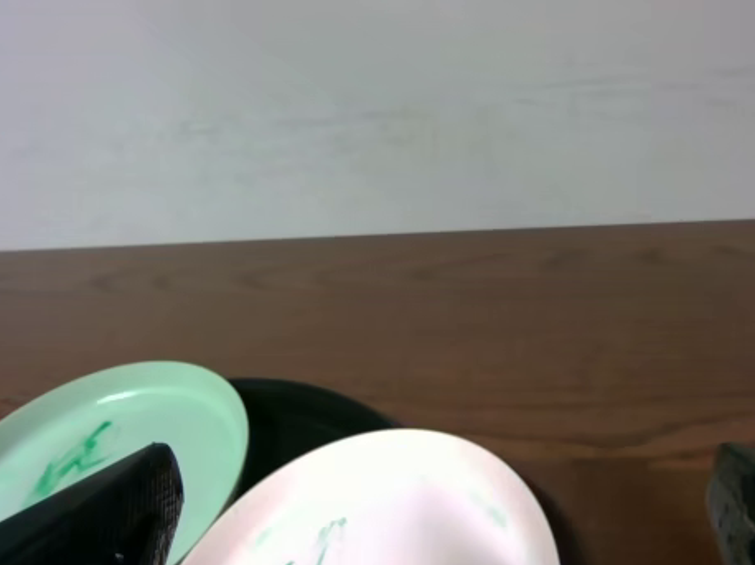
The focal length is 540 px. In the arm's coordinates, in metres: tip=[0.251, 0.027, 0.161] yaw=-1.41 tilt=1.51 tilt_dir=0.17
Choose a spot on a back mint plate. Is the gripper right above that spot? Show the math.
Back mint plate: at (76, 432)
Spot straight below the gripper: below the image
Error right in the image ≈ -0.267 m
Error up in the image ≈ 0.203 m
Image right, in the arm's axes = (cos(yaw), sin(yaw)) = (cos(-1.41), sin(-1.41)) = (0.160, -0.987)
Image up, in the arm's axes = (-sin(yaw), cos(yaw)) = (0.987, 0.160)
Move = error right × image right + error up × image up = -0.267 × (0.160, -0.987) + 0.203 × (0.987, 0.160) = (0.158, 0.296) m
Target = tip + move = (0.251, 0.027) + (0.158, 0.296) = (0.409, 0.323) m
Distance to move = √(0.158² + 0.296²) = 0.336 m
Lined up (within 0.02 m)? 0.336 ≥ 0.02, so no
